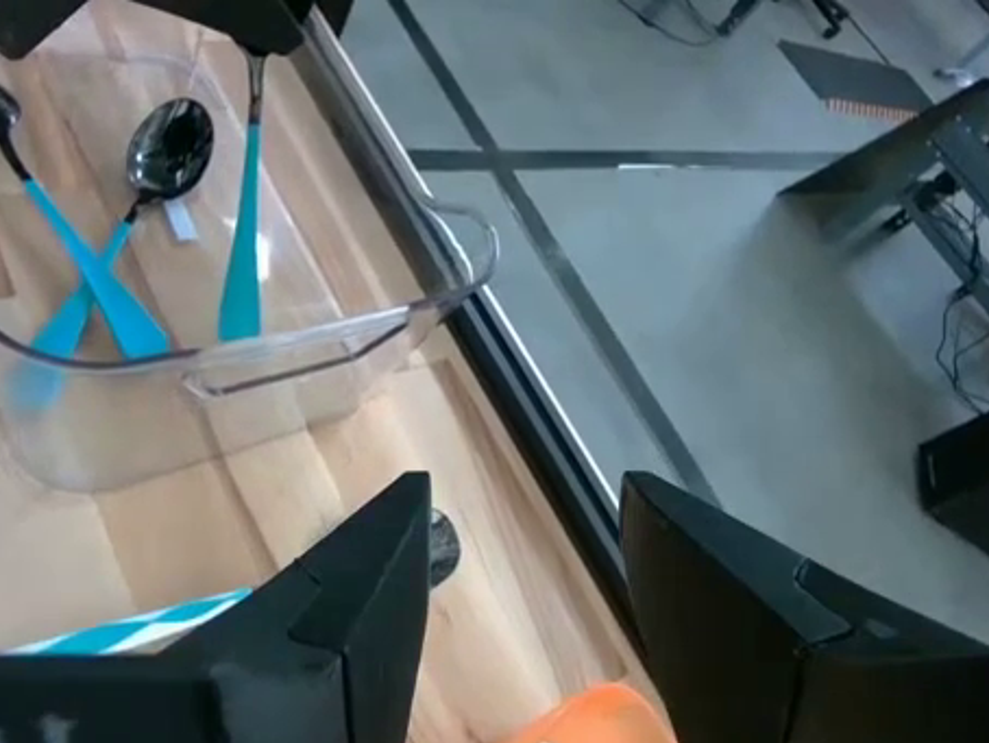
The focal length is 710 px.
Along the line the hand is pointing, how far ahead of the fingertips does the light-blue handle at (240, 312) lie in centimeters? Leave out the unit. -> 20.2
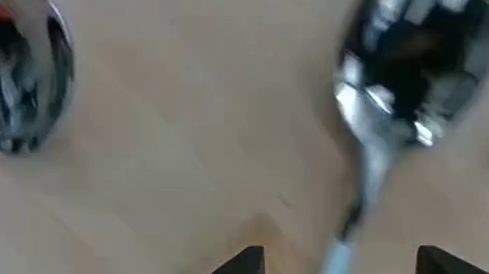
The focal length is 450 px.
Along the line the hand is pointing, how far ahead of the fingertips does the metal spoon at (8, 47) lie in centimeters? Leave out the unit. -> 1.5
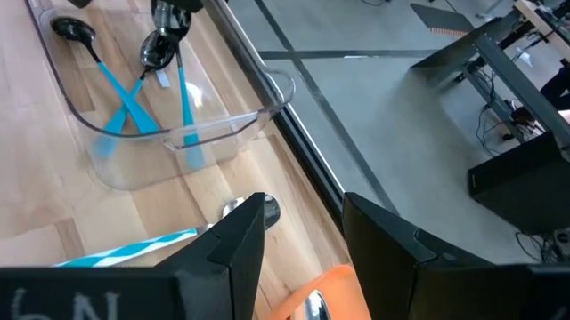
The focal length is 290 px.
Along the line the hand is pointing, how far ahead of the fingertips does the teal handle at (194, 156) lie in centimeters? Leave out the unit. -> 18.3
